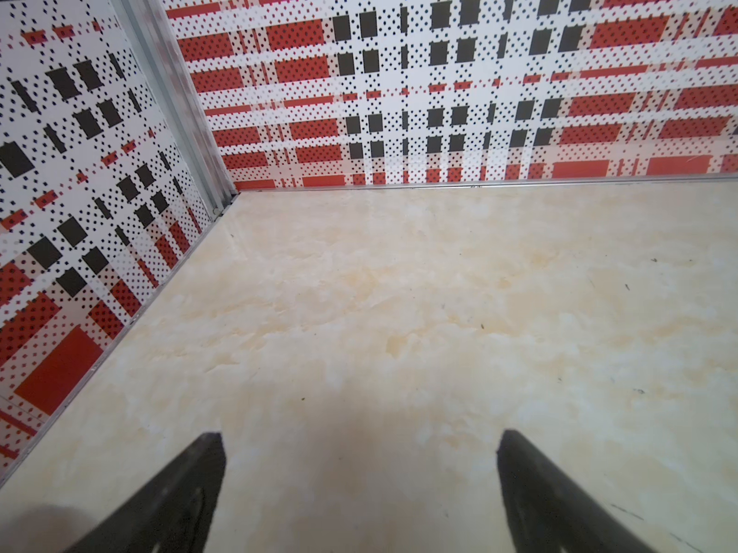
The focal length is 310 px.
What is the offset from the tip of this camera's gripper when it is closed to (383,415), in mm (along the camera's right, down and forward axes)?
(14, 37, 115)

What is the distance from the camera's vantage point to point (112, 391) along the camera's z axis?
239 millimetres

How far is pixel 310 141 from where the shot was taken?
0.444m

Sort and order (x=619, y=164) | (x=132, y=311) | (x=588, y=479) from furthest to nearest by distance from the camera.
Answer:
1. (x=619, y=164)
2. (x=132, y=311)
3. (x=588, y=479)

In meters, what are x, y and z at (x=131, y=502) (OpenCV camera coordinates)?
(-0.050, 0.044, 0.064)

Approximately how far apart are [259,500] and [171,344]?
0.154 meters

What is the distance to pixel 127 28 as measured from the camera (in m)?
0.340

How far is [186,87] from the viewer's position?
1.307 feet

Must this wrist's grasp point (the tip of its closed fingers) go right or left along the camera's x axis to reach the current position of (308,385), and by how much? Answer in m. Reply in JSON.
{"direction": "left", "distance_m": 0.041}

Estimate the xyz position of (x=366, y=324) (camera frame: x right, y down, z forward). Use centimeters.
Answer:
(-0.3, 3.8, 26.6)

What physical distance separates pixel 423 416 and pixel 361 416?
41mm

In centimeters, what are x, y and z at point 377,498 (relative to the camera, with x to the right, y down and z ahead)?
(0.5, 11.7, 17.7)

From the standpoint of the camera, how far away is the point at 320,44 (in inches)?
14.44

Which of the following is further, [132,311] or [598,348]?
[132,311]

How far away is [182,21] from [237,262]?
0.922ft

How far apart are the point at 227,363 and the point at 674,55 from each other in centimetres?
54.2

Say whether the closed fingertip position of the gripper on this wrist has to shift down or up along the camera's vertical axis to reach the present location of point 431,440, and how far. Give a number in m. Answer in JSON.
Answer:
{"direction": "down", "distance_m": 0.045}

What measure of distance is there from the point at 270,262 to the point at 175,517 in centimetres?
28.0

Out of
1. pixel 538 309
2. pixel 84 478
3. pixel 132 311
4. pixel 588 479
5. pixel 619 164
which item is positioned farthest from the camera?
pixel 619 164

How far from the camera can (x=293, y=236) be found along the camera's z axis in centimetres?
36.7

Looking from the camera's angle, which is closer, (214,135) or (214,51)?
(214,51)

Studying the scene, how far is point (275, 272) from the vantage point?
1.063 feet

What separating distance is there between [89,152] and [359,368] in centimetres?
34.2

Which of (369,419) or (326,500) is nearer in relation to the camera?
(326,500)

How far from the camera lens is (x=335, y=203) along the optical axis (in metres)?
0.409

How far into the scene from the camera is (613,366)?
221 mm

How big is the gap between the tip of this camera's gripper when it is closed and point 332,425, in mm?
123
